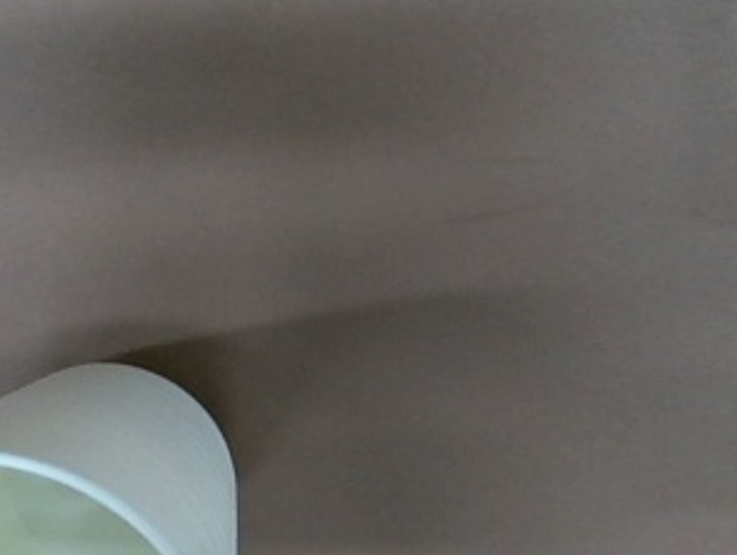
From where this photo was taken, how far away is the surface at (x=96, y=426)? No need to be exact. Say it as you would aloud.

Sixteen centimetres.

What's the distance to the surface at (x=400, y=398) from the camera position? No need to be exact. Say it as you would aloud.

Twenty-one centimetres.

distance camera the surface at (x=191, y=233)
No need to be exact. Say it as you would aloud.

Twenty centimetres.

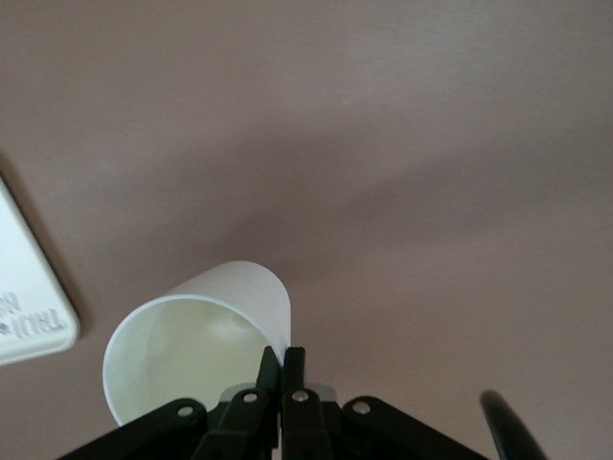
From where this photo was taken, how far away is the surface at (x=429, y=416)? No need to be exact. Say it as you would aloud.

Thirty-nine centimetres.

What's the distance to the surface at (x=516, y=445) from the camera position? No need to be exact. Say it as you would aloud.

Fourteen centimetres.

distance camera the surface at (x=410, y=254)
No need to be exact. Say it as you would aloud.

Thirty-four centimetres.

